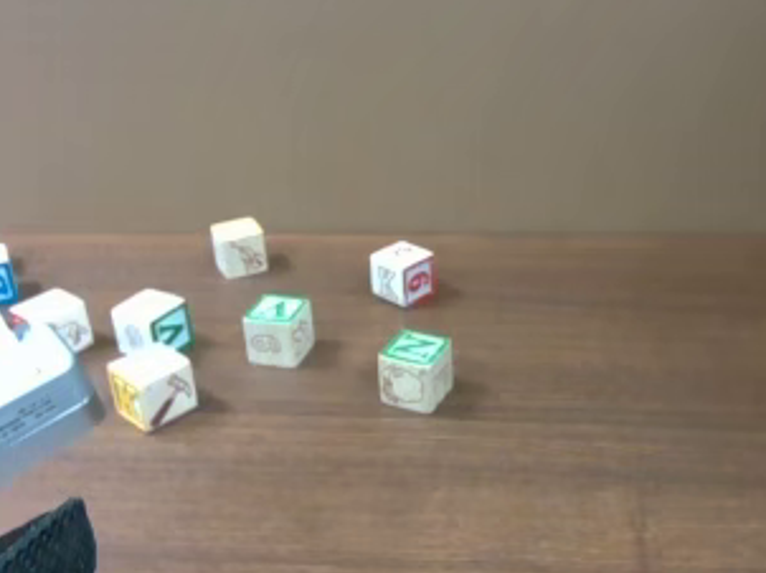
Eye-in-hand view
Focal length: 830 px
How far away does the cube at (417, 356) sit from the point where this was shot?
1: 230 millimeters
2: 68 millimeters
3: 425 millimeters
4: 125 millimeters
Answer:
3
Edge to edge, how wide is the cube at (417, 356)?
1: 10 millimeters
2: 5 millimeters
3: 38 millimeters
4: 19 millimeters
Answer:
3
